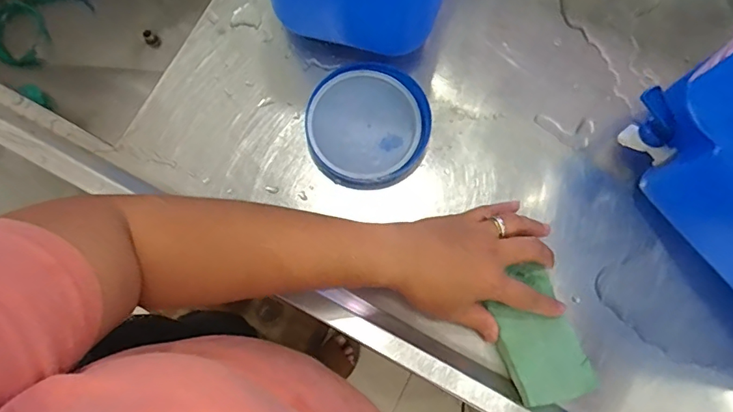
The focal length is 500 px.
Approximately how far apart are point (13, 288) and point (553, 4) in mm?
539

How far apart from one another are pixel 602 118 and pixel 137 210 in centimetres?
43.4

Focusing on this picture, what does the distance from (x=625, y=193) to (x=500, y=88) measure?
159 millimetres

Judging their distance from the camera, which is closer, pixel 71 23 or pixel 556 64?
pixel 556 64

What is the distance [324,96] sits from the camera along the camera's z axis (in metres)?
0.49

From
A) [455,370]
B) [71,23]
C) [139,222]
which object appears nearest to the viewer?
[139,222]

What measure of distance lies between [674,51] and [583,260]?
243 millimetres

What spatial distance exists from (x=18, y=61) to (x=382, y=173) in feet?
2.72

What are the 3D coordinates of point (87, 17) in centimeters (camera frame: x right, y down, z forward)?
(-53.2, -35.9, 92.1)

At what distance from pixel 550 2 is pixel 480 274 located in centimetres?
32.3

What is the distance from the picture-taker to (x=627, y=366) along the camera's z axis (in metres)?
0.46

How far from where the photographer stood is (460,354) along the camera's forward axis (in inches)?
18.33

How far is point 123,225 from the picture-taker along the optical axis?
1.002 feet

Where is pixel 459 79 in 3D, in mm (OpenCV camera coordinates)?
(96, -132, 512)

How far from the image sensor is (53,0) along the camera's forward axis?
95.2 centimetres

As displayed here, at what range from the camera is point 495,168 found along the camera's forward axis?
50.2 centimetres

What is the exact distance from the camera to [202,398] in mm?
213

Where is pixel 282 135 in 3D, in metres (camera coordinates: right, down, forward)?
(-0.087, -0.074, 0.508)

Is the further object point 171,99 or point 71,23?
point 71,23

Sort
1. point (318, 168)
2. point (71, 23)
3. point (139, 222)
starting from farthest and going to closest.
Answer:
point (71, 23) → point (318, 168) → point (139, 222)

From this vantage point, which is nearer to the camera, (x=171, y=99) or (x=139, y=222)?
(x=139, y=222)

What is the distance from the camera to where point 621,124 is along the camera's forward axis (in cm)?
49.5

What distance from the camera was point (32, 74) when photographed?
34.96 inches
